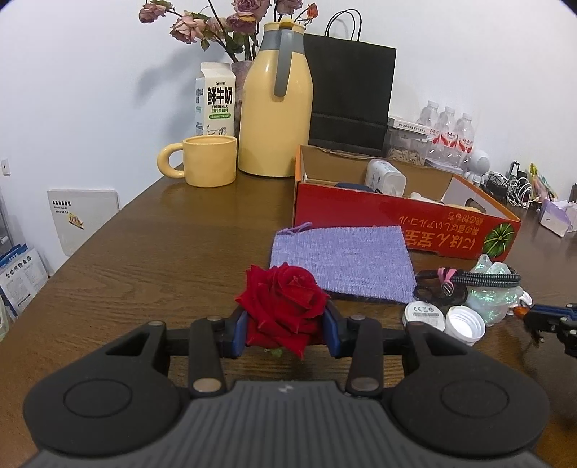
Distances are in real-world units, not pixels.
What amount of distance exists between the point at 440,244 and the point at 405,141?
0.380 meters

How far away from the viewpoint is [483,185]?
693 millimetres

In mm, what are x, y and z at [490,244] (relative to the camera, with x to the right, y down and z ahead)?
(278, 5, 292)

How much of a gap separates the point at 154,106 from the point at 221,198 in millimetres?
521

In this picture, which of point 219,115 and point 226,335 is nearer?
point 226,335

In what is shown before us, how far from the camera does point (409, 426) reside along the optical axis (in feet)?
0.138

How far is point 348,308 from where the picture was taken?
22.0 cm

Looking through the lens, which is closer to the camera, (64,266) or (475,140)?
(64,266)

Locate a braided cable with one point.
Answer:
(479, 278)

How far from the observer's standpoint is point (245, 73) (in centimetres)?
50.5

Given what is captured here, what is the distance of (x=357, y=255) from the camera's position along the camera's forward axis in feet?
0.835

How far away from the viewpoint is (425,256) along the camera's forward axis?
0.303 meters

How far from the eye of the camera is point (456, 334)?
18.0cm

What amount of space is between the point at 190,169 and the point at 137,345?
39.0 centimetres

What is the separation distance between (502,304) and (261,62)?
1.664 ft

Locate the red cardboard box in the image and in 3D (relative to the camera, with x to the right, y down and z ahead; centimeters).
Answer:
(379, 212), at (9.9, -3.0, 27.8)

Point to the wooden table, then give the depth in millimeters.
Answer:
[162, 259], 256 millimeters

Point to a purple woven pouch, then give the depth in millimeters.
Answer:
(343,262), 243 millimeters

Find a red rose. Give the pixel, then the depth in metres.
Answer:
[284, 298], 0.131 metres

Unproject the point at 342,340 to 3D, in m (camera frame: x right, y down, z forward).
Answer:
(0.022, 0.040, 0.102)

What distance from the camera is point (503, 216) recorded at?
31.3 centimetres

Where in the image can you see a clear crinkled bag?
[494, 298]

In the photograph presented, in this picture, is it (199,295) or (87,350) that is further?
(199,295)
